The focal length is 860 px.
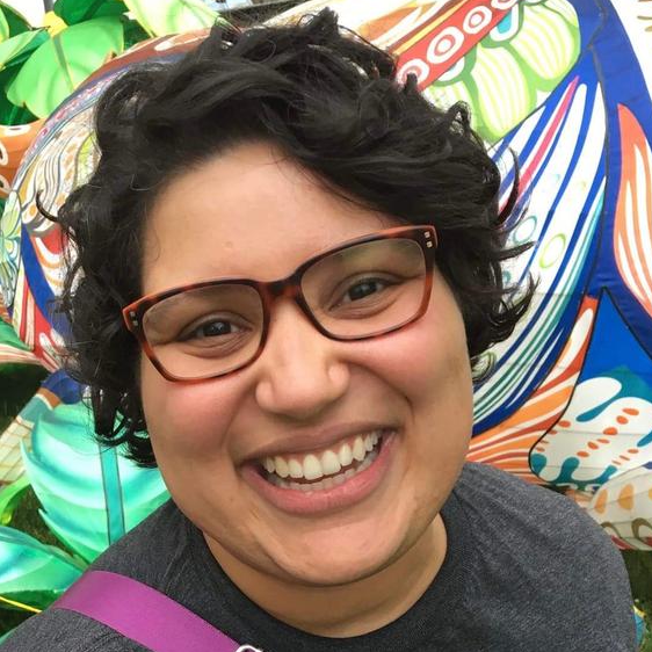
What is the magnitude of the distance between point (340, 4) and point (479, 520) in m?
1.31

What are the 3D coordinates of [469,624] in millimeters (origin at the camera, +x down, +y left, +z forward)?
(288, -138, 825)

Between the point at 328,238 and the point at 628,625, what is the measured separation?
0.55 m

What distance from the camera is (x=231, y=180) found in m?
0.73

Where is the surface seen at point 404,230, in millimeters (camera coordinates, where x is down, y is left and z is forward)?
(-81, -67, 733)

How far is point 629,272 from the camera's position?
4.74 feet

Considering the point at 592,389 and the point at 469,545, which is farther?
the point at 592,389

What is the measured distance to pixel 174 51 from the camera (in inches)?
80.0

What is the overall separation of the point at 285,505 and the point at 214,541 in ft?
0.47

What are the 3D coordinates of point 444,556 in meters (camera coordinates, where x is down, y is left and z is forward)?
(0.24, -0.12, 0.88)

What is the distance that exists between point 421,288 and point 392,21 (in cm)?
116

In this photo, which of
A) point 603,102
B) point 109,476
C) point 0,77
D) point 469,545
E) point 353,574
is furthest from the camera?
point 0,77

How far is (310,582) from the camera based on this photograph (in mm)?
713

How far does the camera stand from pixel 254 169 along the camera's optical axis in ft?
2.39

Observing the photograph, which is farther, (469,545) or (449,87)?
(449,87)

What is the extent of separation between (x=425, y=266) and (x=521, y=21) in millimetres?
1023

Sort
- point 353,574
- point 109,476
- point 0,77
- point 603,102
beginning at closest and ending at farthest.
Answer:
point 353,574 < point 603,102 < point 109,476 < point 0,77

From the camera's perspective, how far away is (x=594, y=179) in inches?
57.3

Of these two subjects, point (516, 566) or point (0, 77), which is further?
point (0, 77)

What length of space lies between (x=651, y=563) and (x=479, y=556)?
1473 millimetres

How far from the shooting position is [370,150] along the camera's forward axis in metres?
0.77

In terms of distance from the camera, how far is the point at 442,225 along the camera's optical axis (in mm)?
820

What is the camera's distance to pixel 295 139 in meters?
0.74
